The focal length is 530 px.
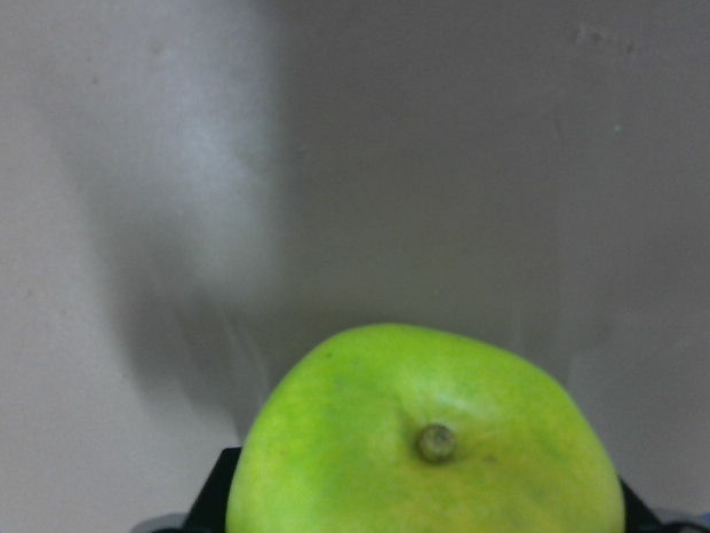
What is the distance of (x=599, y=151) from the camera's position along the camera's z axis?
0.403 ft

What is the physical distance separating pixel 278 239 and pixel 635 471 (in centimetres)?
13.5

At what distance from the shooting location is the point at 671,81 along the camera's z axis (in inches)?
4.60

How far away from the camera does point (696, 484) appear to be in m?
0.171

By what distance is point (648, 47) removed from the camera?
11.4cm

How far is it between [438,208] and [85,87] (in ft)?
0.269

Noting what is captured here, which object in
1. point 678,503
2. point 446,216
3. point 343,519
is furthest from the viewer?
point 678,503

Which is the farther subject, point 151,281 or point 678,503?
point 678,503

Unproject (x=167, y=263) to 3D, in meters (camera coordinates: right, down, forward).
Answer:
(-0.046, -0.001, 0.130)

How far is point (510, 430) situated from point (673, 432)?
0.245 feet

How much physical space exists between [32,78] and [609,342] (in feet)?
0.506

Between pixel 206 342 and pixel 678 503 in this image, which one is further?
pixel 678 503

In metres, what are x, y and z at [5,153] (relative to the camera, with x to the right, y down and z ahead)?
(-0.077, -0.025, 0.117)

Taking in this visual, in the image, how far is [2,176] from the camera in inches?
4.70

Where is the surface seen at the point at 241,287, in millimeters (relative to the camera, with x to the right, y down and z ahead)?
(-28, 5, 134)

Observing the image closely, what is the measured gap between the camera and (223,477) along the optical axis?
5.06 inches

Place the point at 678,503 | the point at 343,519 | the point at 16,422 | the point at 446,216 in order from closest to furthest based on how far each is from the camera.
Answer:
1. the point at 343,519
2. the point at 446,216
3. the point at 16,422
4. the point at 678,503

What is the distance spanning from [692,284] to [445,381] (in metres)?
0.072

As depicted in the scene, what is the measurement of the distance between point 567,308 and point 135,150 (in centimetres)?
11.4

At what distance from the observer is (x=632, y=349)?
0.483 feet

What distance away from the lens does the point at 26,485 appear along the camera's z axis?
0.520ft

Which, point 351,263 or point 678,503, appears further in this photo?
point 678,503

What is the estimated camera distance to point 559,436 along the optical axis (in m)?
0.126
